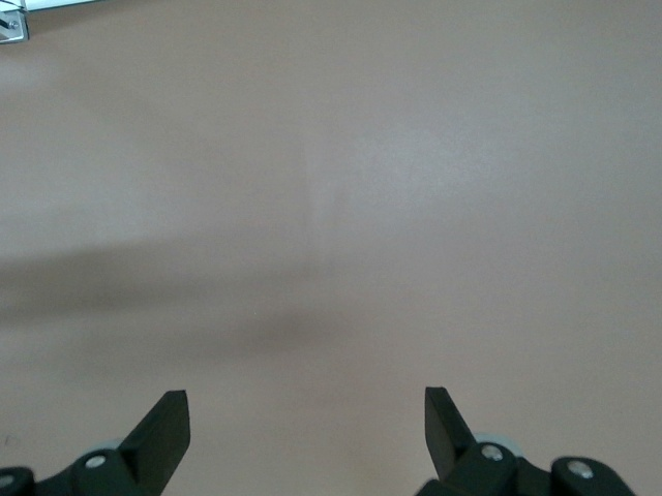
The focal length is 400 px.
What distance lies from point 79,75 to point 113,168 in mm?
153

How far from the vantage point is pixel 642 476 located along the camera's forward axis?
63.1 centimetres

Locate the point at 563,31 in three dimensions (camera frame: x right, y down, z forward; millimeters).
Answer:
(330, -314, 569)

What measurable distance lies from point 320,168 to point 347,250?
0.434 ft

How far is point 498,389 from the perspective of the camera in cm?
63.2

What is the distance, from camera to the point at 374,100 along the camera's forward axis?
597 millimetres

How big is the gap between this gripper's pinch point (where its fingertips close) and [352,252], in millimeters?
466

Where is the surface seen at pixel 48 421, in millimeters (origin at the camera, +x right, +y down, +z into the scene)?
(-499, 300, 692)

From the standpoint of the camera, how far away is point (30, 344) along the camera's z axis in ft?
2.227

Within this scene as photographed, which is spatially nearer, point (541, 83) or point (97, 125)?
point (541, 83)

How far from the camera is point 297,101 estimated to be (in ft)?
1.985

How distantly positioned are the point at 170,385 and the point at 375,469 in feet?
1.219

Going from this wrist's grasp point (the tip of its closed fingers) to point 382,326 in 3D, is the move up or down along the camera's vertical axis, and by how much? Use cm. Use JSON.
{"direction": "down", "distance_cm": 6.1}

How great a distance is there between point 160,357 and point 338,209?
385mm

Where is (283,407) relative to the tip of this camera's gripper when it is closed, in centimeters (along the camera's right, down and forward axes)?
(-7.1, 20.2, 49.6)

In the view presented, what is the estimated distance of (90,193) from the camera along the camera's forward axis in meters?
0.643

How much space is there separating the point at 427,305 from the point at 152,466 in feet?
1.787

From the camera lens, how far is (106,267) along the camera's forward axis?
0.655 m

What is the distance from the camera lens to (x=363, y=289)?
63.0cm

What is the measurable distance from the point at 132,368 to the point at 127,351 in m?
0.030

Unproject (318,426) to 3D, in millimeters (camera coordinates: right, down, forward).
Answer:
(-26, 292, 659)

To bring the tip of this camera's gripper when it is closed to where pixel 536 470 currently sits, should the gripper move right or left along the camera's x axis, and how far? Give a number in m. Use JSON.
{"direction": "right", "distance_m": 0.064}

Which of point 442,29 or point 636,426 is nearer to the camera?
point 442,29

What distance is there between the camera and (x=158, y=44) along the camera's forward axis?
2.001 feet
